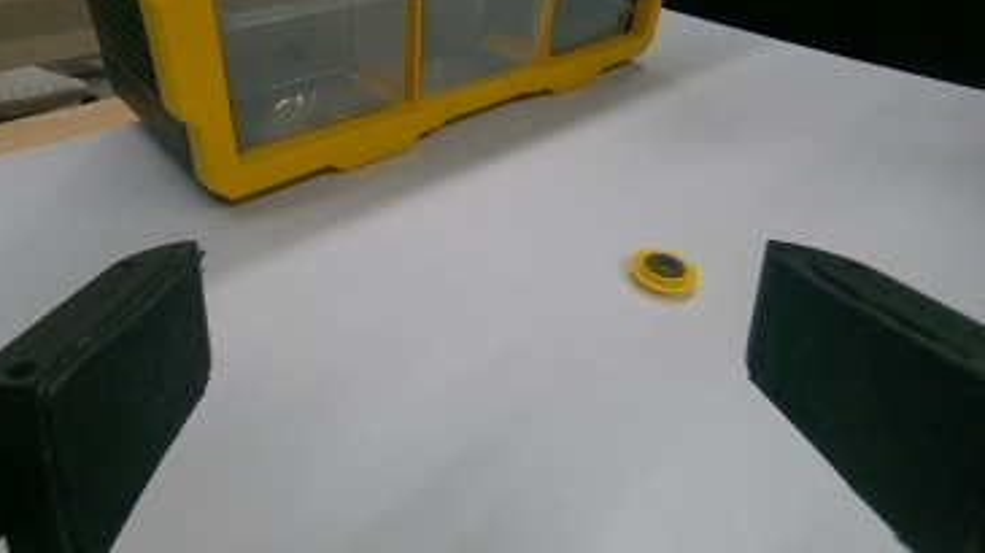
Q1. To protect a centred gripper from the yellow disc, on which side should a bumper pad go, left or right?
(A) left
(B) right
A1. B

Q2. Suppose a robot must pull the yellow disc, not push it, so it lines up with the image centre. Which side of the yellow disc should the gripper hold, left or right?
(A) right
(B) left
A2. B

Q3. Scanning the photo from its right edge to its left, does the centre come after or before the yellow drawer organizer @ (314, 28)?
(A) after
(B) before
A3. B

